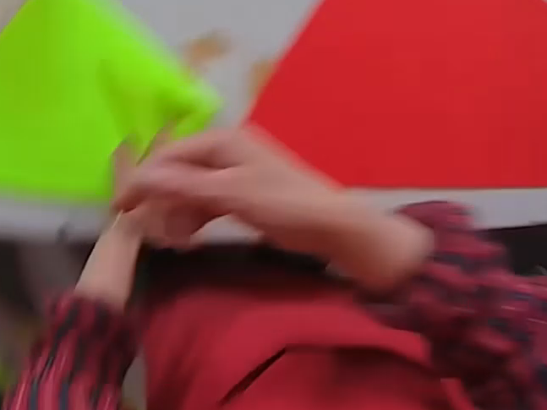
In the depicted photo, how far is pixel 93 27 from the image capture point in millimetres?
481

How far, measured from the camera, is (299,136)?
0.60 meters

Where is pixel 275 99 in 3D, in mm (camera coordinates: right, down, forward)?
(3, -119, 586)

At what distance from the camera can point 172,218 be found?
0.32 metres

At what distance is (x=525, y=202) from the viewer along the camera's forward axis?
2.018 ft

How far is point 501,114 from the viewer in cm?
60.0

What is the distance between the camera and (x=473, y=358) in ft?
1.09

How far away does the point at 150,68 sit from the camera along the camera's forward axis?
50.7 centimetres

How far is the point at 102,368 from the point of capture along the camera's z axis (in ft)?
1.33

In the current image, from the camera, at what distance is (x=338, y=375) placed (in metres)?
0.40
